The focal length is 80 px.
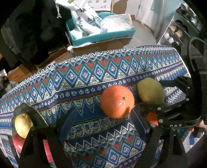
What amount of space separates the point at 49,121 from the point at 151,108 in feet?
0.75

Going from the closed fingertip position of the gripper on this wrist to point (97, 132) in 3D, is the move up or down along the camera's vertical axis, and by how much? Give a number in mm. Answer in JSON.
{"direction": "down", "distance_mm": 59}

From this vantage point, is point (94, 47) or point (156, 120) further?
point (94, 47)

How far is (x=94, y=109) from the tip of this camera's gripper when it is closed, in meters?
0.04

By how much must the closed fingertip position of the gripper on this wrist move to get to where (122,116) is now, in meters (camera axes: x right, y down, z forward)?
(0.034, 0.018, 0.003)

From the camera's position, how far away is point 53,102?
15.3cm

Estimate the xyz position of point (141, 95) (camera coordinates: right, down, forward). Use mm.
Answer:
(88, 18, 165)

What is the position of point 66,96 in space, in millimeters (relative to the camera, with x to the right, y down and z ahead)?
(-78, 20, 156)

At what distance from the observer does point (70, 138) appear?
0.408 ft

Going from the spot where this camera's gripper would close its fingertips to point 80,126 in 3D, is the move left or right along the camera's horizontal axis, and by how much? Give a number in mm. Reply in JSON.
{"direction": "left", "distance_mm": 44}

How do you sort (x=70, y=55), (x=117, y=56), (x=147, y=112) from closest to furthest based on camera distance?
(x=147, y=112) < (x=117, y=56) < (x=70, y=55)

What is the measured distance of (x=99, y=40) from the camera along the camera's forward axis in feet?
1.05

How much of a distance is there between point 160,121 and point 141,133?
48mm

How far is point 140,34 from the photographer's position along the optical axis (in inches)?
36.70

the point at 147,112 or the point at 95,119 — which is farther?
the point at 147,112

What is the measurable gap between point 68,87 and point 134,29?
44.4cm

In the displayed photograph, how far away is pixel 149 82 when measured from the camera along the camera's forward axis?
158mm

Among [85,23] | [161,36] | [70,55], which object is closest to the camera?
[85,23]

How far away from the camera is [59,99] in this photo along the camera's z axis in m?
0.15

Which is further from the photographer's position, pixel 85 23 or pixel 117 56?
pixel 85 23

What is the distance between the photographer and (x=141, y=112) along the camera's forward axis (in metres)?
0.18

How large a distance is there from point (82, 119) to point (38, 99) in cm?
14.6

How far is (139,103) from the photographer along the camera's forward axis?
0.19 metres

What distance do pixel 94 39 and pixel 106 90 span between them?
0.27 metres

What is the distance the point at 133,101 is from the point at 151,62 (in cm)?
19.0

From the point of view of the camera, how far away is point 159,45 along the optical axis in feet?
0.86

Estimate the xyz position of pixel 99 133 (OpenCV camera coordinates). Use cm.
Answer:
(-0.7, 9.8, 14.6)
